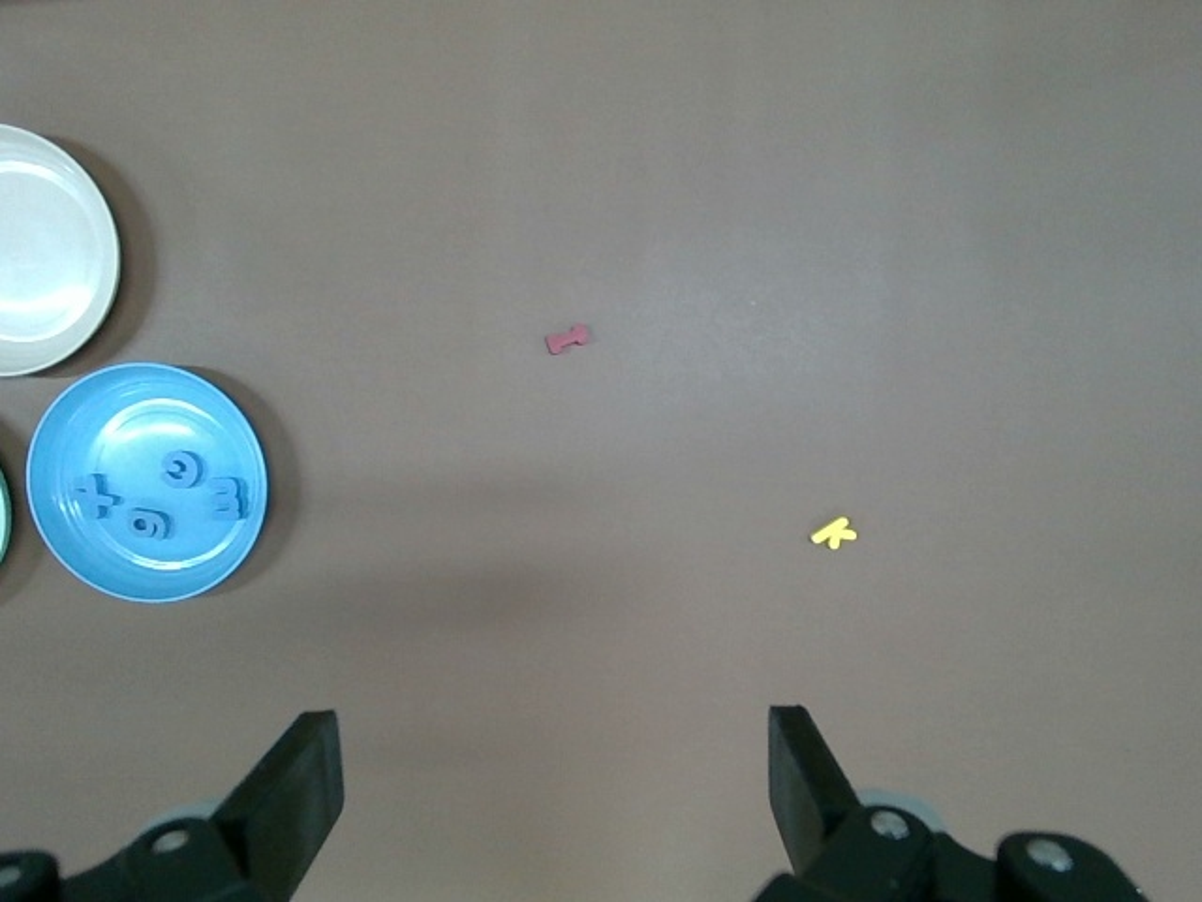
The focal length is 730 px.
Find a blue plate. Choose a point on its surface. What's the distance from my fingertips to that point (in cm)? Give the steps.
Where the fingertips would meet: pixel (557, 718), depth ≈ 16.4 cm
Blue plate: pixel (113, 423), depth ≈ 59.8 cm
Ahead = object depth - fingertip depth = 59.8 - 16.4 = 43.4 cm
Right of the fingertips ≈ -39.8 cm
Down from the fingertips ≈ -8.5 cm
Total distance = sqrt(ahead^2 + right^2 + down^2) = sqrt(43.4^2 + (-39.8)^2 + (-8.5)^2) = 59.5 cm
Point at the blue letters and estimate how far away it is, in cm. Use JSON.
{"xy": [149, 525], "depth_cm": 60.5}
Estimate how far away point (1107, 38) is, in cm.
57.0
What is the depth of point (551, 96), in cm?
57.9
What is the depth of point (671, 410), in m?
0.603
